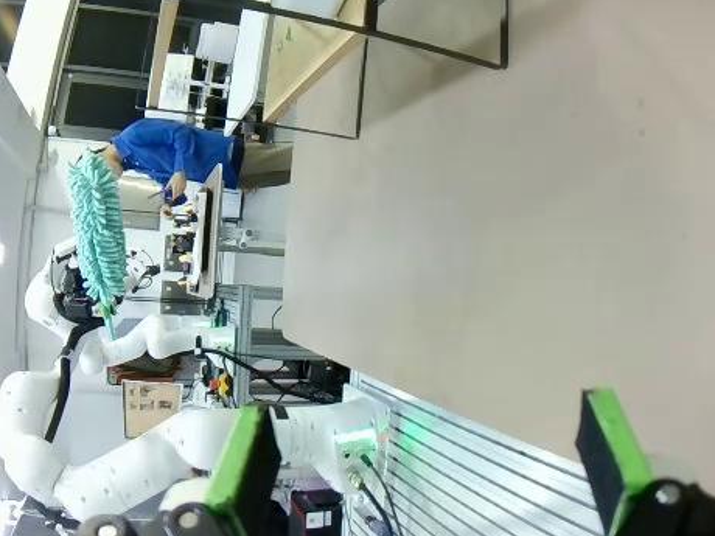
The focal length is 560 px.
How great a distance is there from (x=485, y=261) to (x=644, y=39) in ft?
0.890

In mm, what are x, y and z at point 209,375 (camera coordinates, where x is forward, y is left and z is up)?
(2739, 755, -542)

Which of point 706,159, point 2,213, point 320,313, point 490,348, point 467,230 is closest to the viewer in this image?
point 706,159

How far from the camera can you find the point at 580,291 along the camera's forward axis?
0.431m

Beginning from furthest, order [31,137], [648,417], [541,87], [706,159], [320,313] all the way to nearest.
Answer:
[31,137], [320,313], [541,87], [648,417], [706,159]

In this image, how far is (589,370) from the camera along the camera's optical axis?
0.413m

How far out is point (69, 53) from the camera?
4508 millimetres

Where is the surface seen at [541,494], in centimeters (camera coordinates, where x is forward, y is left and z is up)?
(63.7, -22.7, -28.7)

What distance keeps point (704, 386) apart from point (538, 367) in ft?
0.569

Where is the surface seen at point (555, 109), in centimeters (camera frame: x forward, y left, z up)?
(46.6, -17.7, 14.2)

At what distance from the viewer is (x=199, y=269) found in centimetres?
247.2

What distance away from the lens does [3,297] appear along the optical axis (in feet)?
13.770

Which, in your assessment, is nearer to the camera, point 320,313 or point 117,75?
point 320,313

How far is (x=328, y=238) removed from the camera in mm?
1003

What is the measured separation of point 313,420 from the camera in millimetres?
1056

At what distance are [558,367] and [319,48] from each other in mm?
418

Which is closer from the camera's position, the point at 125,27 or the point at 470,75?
the point at 470,75

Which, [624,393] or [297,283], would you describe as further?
[297,283]

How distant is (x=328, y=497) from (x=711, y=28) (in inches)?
85.79

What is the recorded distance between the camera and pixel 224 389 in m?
2.450

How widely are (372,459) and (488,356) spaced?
578 millimetres

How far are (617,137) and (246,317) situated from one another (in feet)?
7.253

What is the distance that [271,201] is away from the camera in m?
4.906
